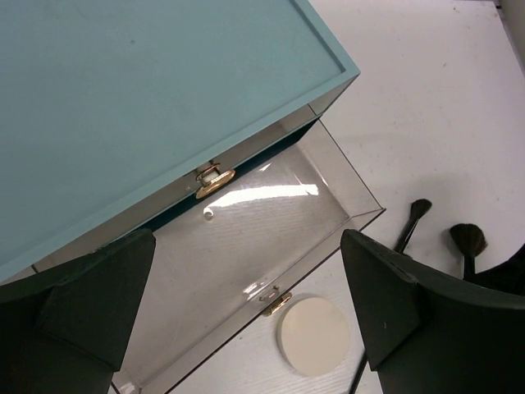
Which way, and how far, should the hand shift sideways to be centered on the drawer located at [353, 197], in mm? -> right by 129 millimeters
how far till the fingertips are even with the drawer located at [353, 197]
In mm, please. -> 201 millimeters
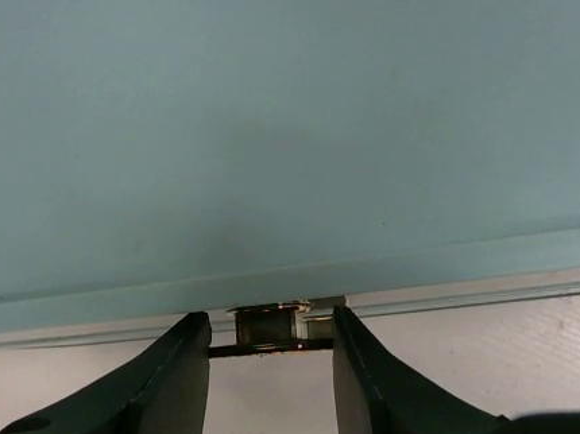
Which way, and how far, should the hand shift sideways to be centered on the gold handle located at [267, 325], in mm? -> left by 1 millimeter
